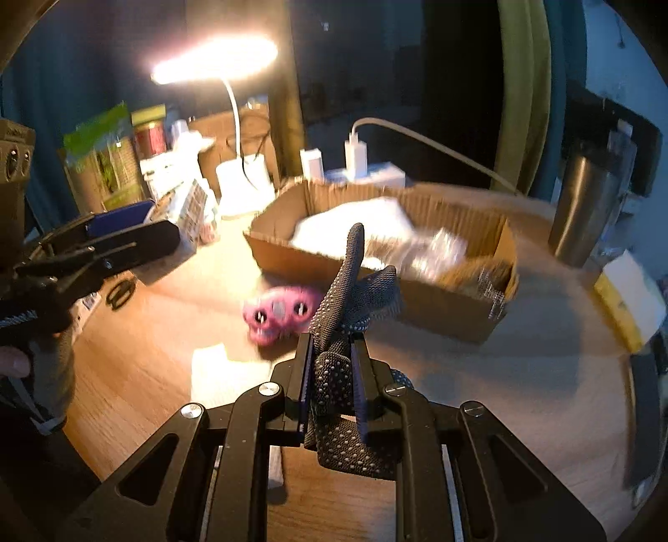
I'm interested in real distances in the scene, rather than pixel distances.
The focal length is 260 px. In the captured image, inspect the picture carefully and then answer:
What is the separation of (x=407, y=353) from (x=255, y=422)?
0.17 meters

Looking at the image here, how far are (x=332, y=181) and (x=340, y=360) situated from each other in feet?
1.20

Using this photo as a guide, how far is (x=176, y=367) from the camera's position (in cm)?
21.1

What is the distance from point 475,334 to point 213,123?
49.3 cm

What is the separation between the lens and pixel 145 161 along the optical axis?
12.27 inches

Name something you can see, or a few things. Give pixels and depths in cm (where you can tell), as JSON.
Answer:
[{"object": "small pink plush toy", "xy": [284, 313], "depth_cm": 22.1}, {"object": "shallow cardboard box", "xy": [368, 267]}, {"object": "dark dotted glove", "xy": [346, 292], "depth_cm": 12.0}]

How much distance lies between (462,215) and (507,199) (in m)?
0.24

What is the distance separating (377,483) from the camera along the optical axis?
0.13 meters

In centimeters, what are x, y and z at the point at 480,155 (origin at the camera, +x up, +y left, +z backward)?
(43.5, -55.6, -76.1)

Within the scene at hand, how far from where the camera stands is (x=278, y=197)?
0.973 ft

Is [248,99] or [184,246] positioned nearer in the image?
[184,246]

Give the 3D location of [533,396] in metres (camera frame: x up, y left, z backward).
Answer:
(-0.107, -0.176, -0.151)

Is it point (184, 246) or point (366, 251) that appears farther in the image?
point (366, 251)

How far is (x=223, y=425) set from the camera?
0.212 ft

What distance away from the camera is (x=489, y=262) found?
0.609 feet

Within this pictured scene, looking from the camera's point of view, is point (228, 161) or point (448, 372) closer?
point (448, 372)

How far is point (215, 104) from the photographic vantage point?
42.7cm

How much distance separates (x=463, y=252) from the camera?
0.760 feet
